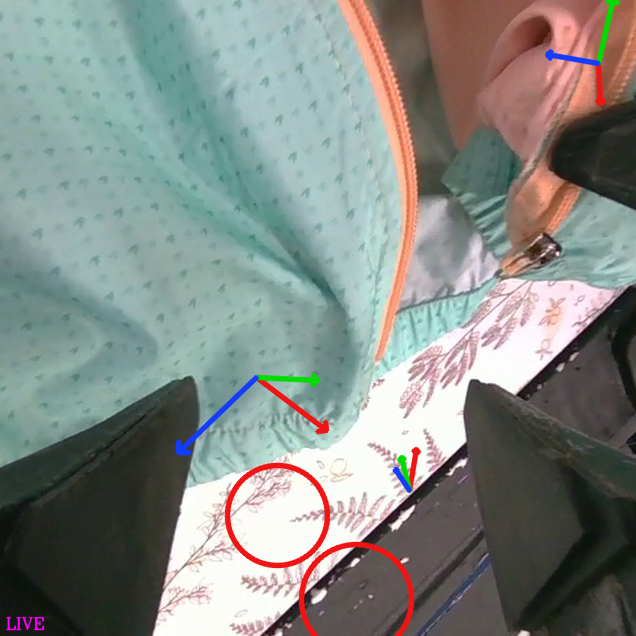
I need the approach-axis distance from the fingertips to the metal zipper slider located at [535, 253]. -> Approximately 0.048 meters
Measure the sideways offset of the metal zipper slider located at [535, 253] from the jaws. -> Right: 0.063 meters
